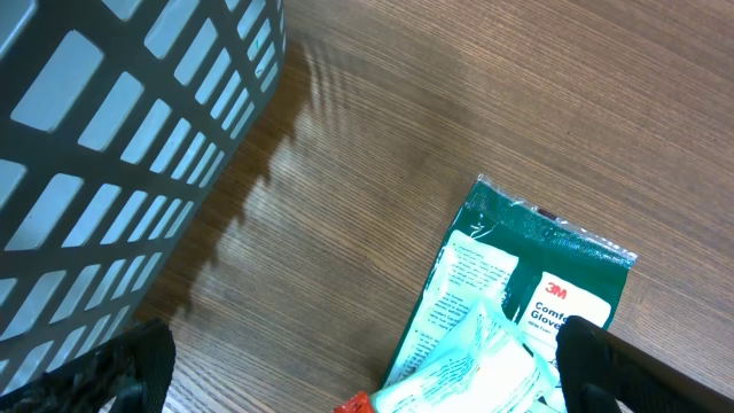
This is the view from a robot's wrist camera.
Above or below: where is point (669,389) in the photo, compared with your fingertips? Point (669,389) appears below the fingertips in the photo.
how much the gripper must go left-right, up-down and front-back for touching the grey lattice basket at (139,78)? 7.4 centimetres to the left, 5.7 centimetres up and 5.5 centimetres forward, relative to the hand.
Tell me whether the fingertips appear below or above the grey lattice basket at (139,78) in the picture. The fingertips appear below the grey lattice basket at (139,78) in the picture.
